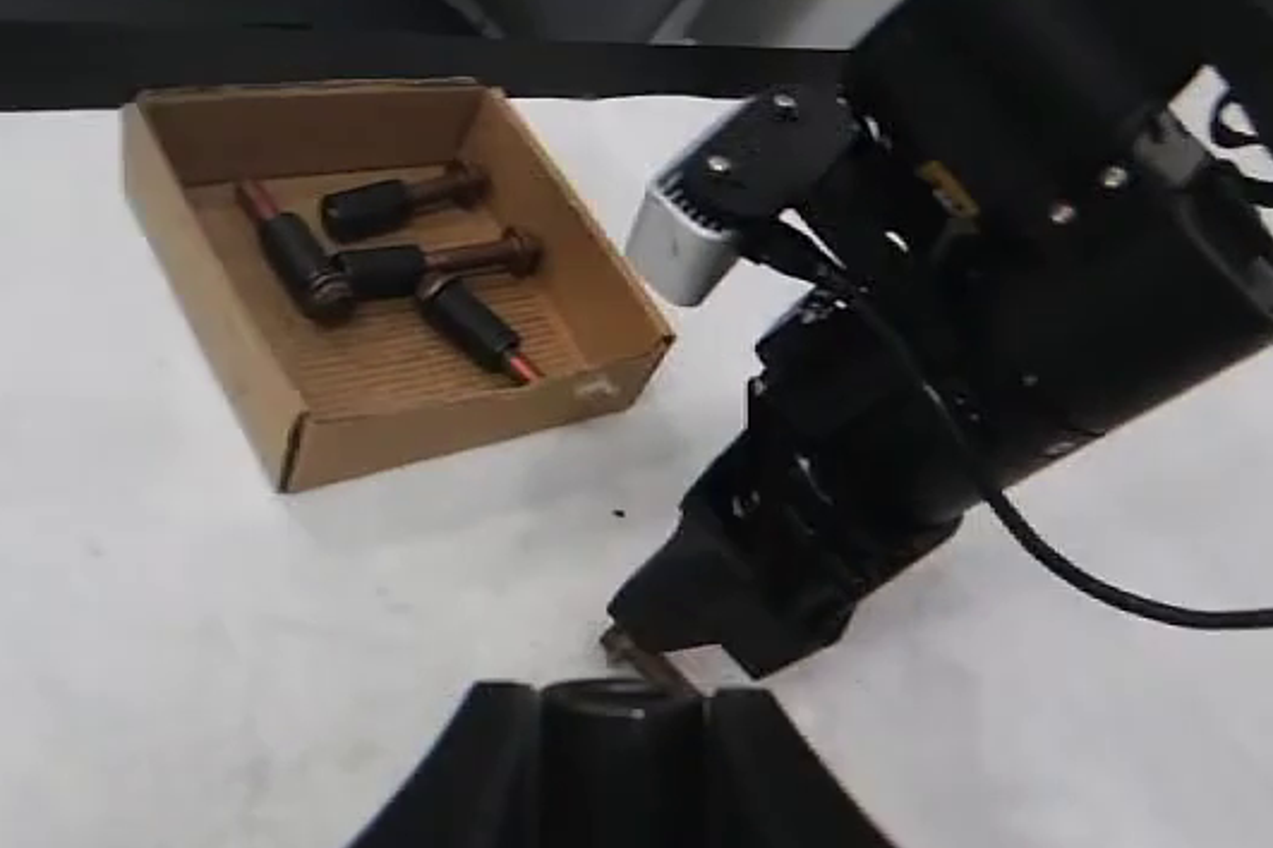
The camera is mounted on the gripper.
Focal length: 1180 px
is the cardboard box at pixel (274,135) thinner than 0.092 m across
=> No
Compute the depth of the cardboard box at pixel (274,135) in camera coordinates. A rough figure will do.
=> About 47 cm from the camera.
